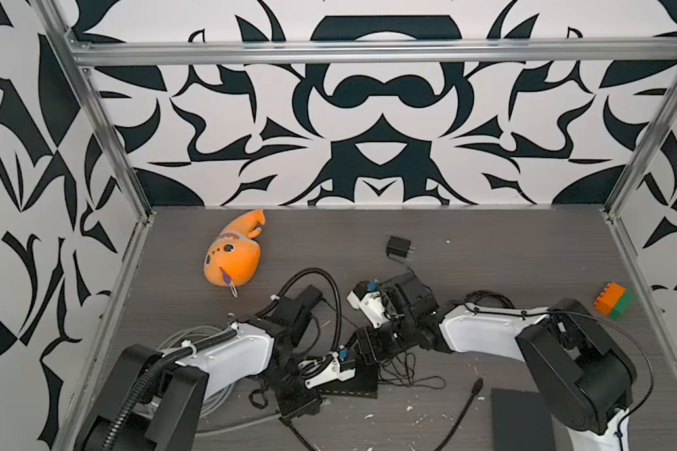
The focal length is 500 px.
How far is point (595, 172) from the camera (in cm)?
122.1
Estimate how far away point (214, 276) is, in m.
1.039
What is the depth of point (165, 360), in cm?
51.6
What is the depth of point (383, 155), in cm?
117.4
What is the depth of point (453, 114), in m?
1.098
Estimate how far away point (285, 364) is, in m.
0.741
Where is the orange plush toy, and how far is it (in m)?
(233, 259), 1.033 m
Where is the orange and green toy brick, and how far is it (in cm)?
(615, 300), 104.2 cm
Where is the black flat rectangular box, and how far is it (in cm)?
(525, 450), 85.8 cm
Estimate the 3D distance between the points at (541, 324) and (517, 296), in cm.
48.3
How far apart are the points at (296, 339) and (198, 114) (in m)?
0.587
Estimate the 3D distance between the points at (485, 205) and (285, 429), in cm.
75.8
